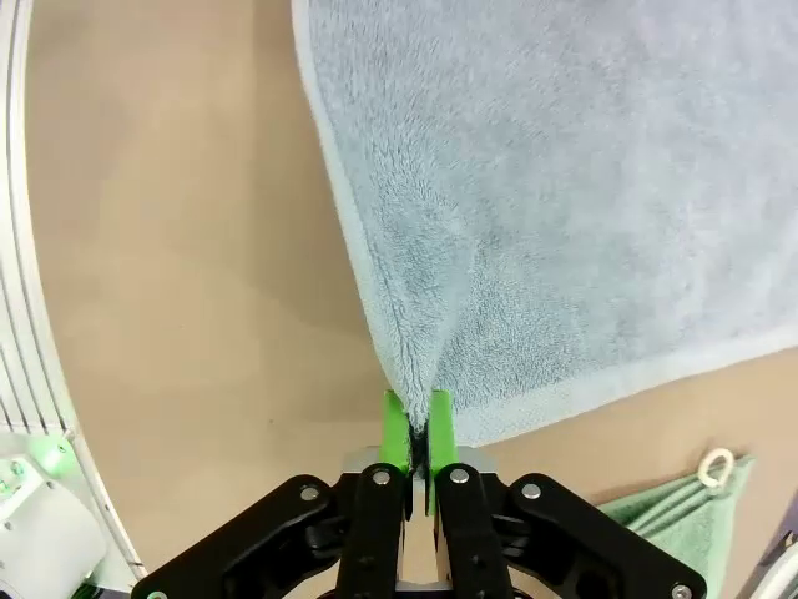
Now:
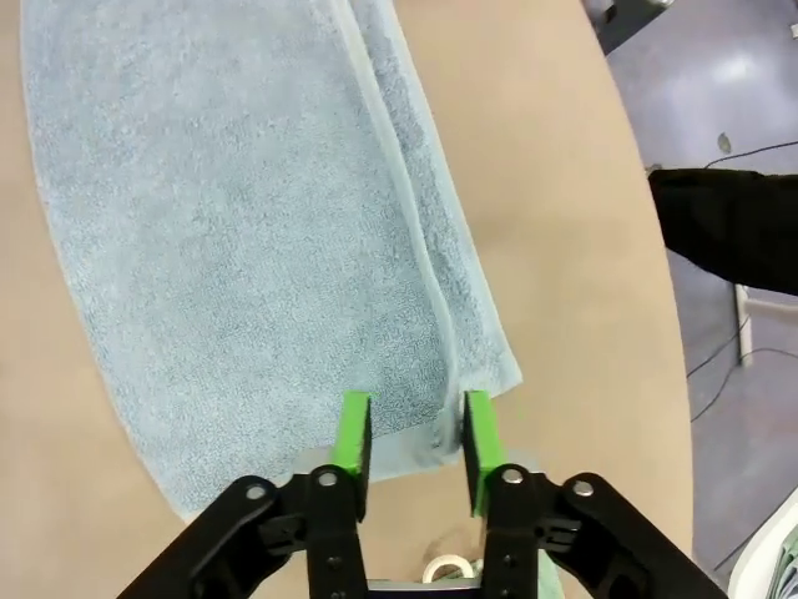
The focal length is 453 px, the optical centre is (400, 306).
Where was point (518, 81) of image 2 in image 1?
out of view
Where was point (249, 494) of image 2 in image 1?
on the gripper
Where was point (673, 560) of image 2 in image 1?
on the gripper
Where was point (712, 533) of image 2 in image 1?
hidden
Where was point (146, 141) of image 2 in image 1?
[708, 64]
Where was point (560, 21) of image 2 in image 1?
out of view
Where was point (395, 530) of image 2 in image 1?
[711, 419]
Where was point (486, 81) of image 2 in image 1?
out of view
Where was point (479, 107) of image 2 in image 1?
out of view
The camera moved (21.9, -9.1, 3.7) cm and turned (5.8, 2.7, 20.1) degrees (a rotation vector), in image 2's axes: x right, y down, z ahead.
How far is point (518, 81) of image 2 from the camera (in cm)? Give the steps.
In image 1: out of view, so can't triangulate
Depth by eye ≈ 19.7 cm
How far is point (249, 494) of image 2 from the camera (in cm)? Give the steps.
In image 1: it moves with the camera, so can't triangulate
Depth by eye ≈ 9.3 cm
